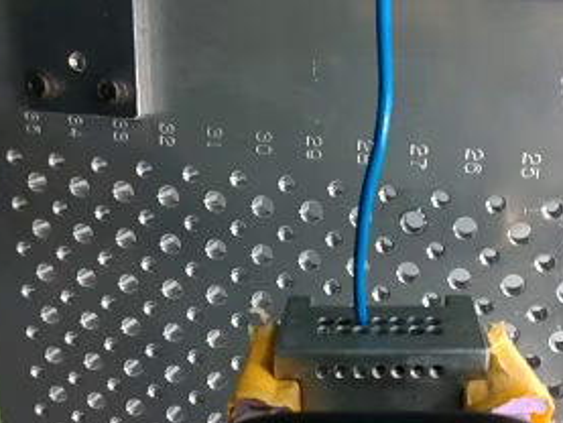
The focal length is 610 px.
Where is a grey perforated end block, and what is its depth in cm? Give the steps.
Location: (397, 363)
Edges: (275, 353), (486, 353)
Apparent span = 486 − 275 = 211 px
Actual span ≈ 4.0 cm
Distance = focal length × actual span ÷ apparent span = 610 × 4.0 ÷ 211 = 11.6 cm
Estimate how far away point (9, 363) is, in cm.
29.0
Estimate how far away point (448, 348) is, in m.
0.116
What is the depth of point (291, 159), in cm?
23.4
